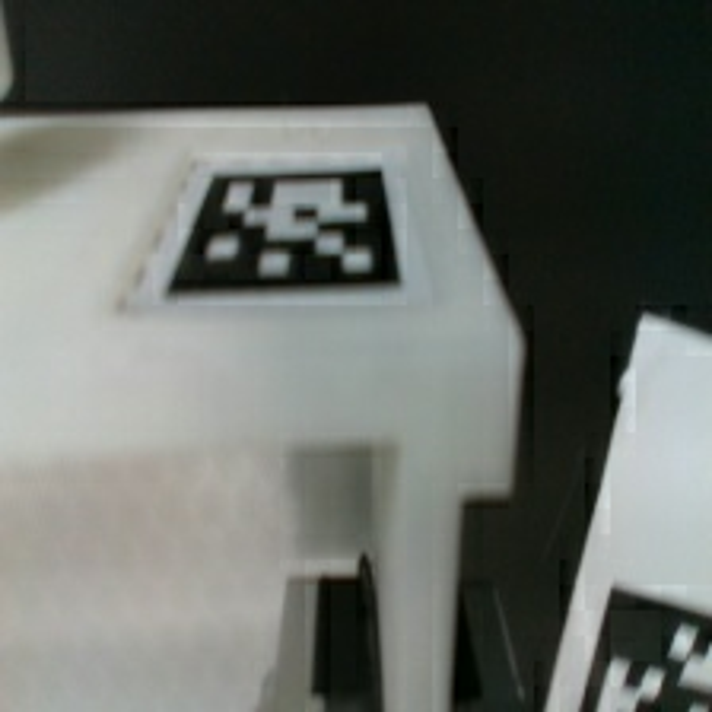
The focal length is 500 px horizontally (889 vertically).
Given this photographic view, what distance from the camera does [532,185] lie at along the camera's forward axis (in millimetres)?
129

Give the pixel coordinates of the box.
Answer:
[224,414]

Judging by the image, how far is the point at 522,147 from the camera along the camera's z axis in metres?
0.127

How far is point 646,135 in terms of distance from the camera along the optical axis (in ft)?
0.413

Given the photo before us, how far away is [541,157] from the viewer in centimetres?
12.7

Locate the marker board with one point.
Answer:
[653, 526]

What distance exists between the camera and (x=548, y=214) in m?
0.131
